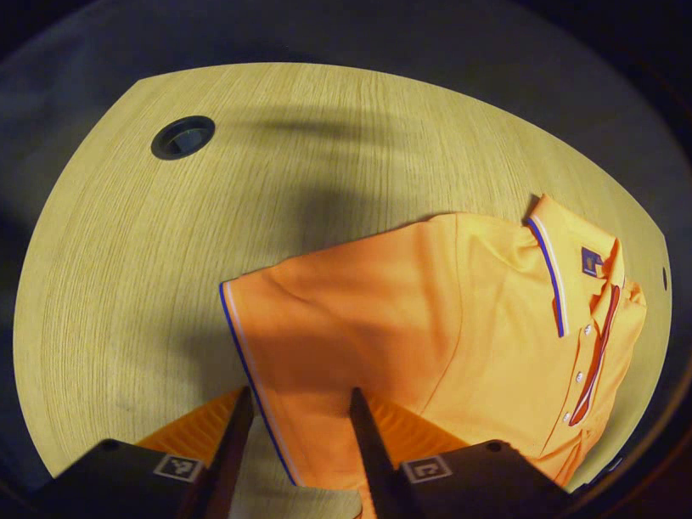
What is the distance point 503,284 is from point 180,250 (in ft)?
0.726

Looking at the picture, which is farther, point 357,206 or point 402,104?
point 402,104

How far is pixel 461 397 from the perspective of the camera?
144 millimetres

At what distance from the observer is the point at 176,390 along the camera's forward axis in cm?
12.6

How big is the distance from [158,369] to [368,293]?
0.145 metres

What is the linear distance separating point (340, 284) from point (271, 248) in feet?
0.161

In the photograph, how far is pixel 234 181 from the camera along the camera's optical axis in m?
0.173

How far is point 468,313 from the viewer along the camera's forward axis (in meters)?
0.159

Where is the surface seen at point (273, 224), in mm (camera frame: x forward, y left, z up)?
(166, 45, 26)

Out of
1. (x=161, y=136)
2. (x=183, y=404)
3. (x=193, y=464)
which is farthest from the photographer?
(x=161, y=136)

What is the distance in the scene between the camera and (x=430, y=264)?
0.546 ft

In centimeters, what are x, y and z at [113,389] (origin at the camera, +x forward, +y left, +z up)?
(11.4, 15.9, -10.1)

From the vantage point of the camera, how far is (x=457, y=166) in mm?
201

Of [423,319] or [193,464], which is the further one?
[423,319]

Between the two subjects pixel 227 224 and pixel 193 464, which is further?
pixel 227 224

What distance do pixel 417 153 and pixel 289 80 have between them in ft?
0.521

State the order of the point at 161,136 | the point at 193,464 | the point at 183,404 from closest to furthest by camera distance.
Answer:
the point at 193,464 → the point at 183,404 → the point at 161,136

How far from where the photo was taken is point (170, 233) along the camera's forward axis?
0.511 ft

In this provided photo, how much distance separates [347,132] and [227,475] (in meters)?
0.251

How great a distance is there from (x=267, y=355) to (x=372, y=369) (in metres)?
0.062

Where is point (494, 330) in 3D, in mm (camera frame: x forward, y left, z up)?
(158, -103, -50)

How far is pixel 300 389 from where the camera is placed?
0.136 metres

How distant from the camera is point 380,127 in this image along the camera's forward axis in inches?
8.06
